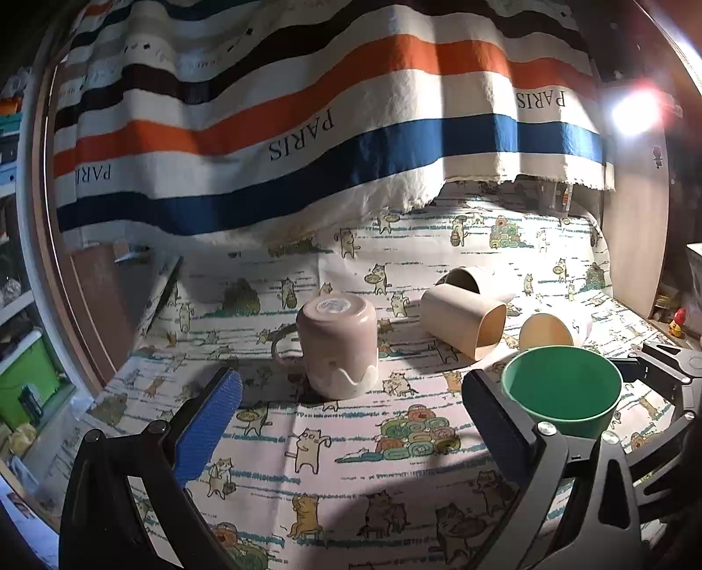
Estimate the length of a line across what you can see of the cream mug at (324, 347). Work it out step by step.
True span ≈ 10.7 cm
Edges: (322, 297), (326, 396)
Span in pixels = √((326 - 322)² + (396 - 297)²) = 99 px
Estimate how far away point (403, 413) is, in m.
0.244
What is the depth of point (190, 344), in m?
0.402
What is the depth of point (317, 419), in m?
0.247
